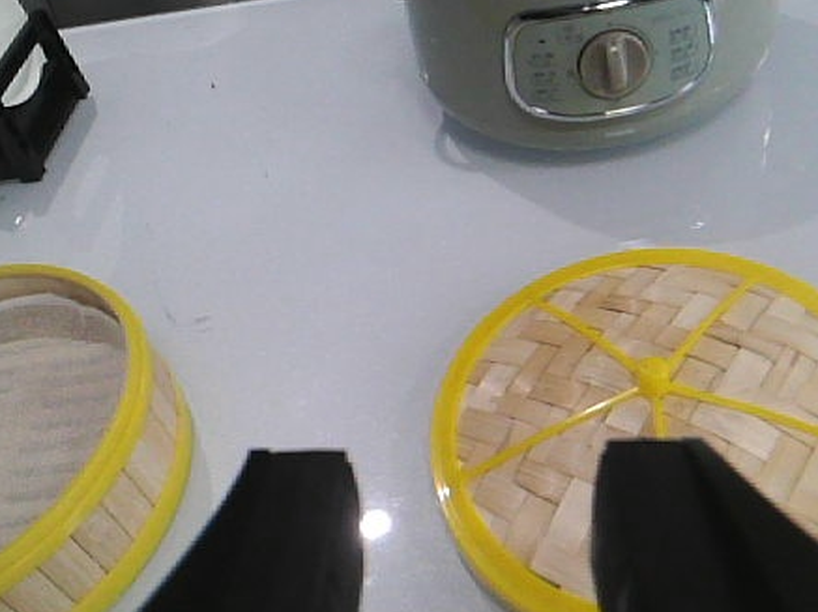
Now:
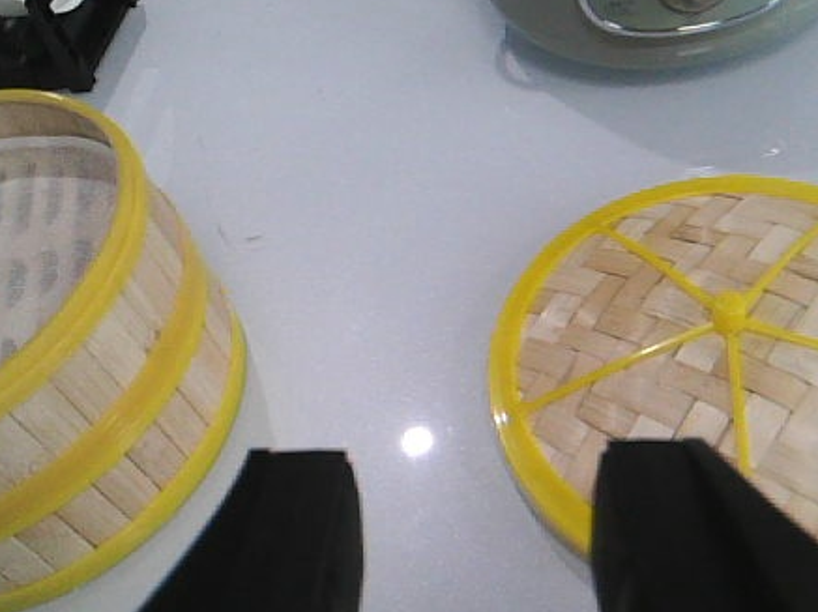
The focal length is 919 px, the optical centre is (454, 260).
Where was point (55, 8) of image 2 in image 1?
[5, 101]
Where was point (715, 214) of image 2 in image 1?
[641, 284]
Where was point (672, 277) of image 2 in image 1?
[601, 345]
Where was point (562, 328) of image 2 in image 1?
[499, 397]
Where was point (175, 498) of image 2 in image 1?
[120, 581]
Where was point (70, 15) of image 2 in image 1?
[20, 108]
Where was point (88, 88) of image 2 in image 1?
[38, 178]
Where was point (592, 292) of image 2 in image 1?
[527, 362]
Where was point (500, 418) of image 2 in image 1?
[442, 488]
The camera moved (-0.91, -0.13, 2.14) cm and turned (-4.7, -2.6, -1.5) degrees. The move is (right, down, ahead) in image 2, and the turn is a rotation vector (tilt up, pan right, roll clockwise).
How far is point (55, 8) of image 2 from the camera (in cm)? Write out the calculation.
Match in image 1: (5, 101)
Lens distortion: small
With the camera's turn undone = (5, 101) rotated by (4.7, 2.6, 1.5) degrees = (53, 15)
Shift in y = 15 - 8 = 7 px, too small to triangulate
Depth ≈ 67.2 cm
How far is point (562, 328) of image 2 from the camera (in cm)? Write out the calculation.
Match in image 1: (499, 397)
Lens distortion: small
With the camera's turn undone = (499, 397) rotated by (4.7, 2.6, 1.5) degrees = (538, 323)
Shift in x = 538 - 562 = -24 px
Pixels from centre = 538 - 454 = 84 px
Depth = (focal length × move right - pixels from centre × move ahead) / shift = (919 × (-0.91) - 84 × 2.14) / (-24) = (-836.29 - 179.76) / (-24) = -1016.05 / (-24) = 42.3 cm
